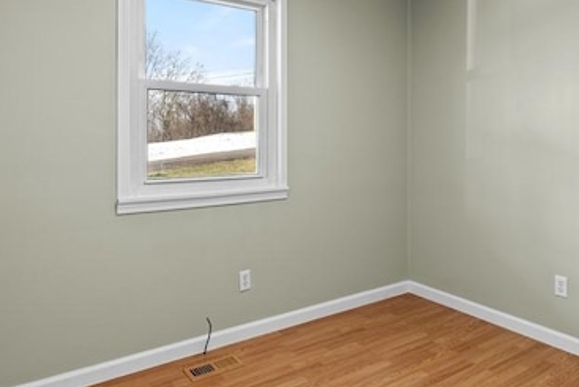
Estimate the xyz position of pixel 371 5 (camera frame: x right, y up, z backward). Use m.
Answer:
(0.61, 1.40, -3.46)

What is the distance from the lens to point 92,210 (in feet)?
8.34

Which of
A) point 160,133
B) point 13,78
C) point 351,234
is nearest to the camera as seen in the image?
point 13,78

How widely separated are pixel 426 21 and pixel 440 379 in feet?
8.13

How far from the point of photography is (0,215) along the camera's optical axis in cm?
231

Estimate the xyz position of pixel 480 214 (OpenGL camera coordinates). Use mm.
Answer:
(1329, -136, -3319)

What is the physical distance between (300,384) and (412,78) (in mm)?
2367

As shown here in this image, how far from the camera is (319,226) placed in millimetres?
3401

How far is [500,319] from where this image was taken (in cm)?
323

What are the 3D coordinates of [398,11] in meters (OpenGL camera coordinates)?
(0.85, 1.42, -3.61)

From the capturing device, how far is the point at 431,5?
3486 millimetres

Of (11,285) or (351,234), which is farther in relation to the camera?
(351,234)

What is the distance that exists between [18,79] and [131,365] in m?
1.56

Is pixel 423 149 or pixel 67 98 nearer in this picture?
pixel 67 98

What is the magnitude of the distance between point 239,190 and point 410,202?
154 centimetres

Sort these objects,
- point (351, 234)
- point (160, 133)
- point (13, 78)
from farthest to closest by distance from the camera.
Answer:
point (351, 234) > point (160, 133) > point (13, 78)

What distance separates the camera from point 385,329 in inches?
128

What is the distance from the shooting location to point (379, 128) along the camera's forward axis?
3624 millimetres

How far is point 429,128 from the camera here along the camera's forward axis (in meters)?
3.62

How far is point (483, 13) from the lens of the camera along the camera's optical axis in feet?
10.2

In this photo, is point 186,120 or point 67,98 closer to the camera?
point 67,98

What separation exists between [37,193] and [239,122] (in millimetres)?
1188

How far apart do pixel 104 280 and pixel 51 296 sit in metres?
0.25
